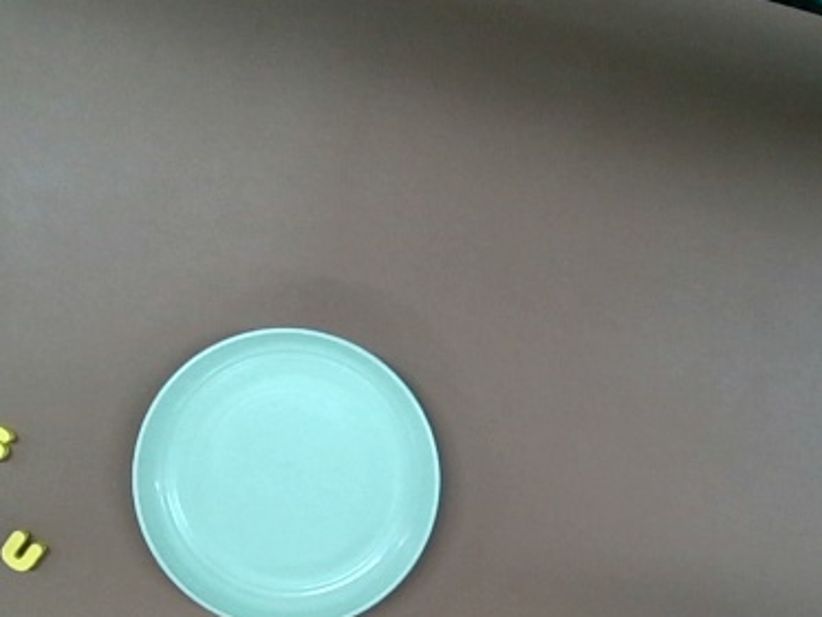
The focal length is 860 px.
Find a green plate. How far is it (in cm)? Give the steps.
Location: (287, 474)
Edges: (178, 372), (393, 587)
Size in pixels = √((393 − 178)² + (587 − 372)²) = 304 px
Actual size ≈ 19.8 cm
Depth = focal length × actual size / size in pixels = 860 × 19.8 / 304 = 56.0 cm
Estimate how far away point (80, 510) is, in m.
0.579
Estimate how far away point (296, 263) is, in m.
0.565
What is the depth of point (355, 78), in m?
0.555
